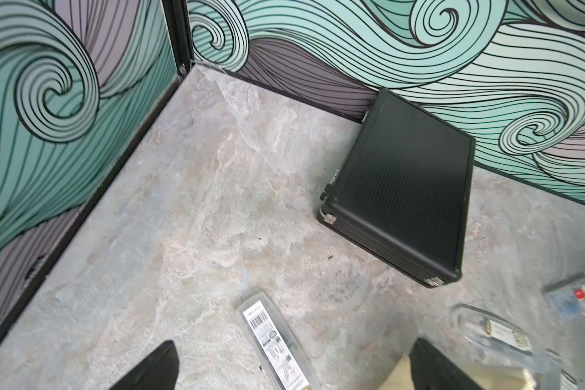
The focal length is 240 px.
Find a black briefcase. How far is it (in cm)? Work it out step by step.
Position in the image: (394, 199)
Opposite edges: (348, 154), (465, 221)
Size in pixels = sqrt((465 - 348)^2 + (221 - 154)^2) = 135 px
Actual size: about 20.4 cm
Distance from the camera = focal length * actual size / size in pixels = 240 * 20.4 / 135 = 36.3 cm
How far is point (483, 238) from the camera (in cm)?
44.6
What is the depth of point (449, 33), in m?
0.393
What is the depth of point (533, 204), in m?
0.518
